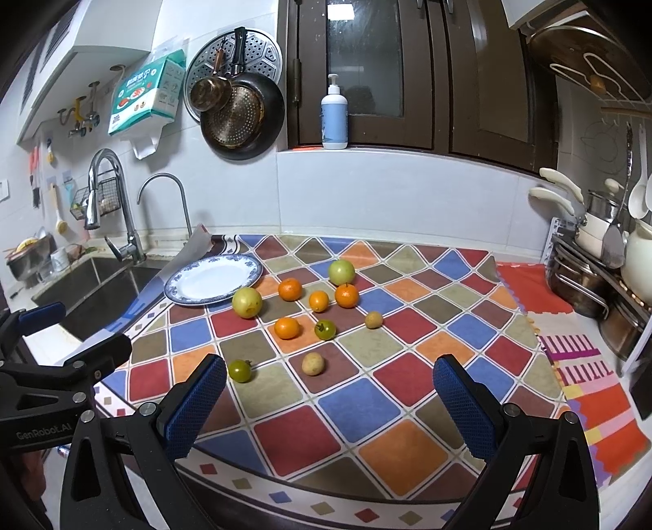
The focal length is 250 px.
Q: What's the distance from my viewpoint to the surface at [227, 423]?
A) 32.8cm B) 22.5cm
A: B
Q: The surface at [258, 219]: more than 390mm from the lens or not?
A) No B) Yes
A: B
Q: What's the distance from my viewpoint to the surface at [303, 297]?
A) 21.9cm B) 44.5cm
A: B
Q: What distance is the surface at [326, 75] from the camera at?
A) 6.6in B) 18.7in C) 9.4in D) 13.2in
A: B
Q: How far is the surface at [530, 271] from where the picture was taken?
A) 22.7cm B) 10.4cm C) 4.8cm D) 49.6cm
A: D
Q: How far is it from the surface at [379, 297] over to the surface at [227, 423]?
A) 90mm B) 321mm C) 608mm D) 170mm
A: B
